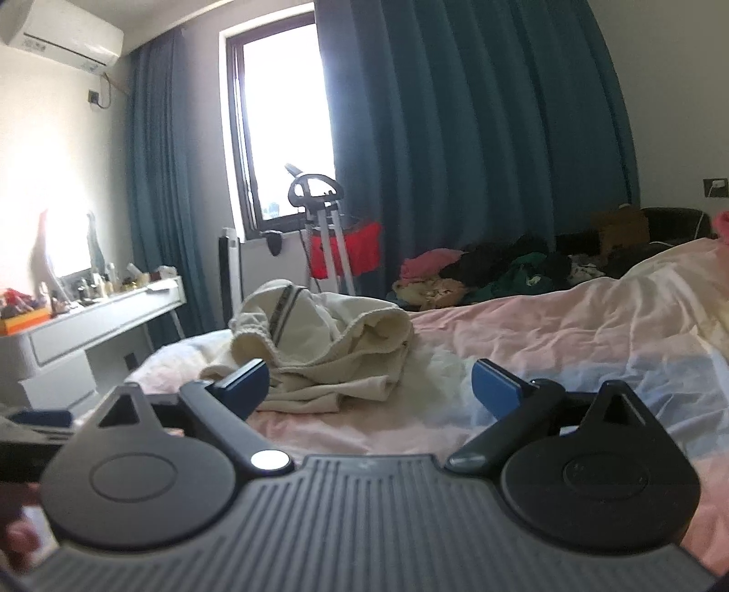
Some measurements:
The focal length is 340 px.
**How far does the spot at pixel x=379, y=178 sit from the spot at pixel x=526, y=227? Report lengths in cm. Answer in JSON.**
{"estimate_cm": 82.7}

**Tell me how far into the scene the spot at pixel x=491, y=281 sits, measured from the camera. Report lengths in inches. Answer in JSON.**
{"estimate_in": 53.2}

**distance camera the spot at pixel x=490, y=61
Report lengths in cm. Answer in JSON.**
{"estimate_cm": 152.7}

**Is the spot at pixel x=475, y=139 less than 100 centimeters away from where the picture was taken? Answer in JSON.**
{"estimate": false}

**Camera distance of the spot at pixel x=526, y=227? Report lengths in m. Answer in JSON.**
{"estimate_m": 1.666}

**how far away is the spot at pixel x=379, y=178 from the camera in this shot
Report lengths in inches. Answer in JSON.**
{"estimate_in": 69.2}

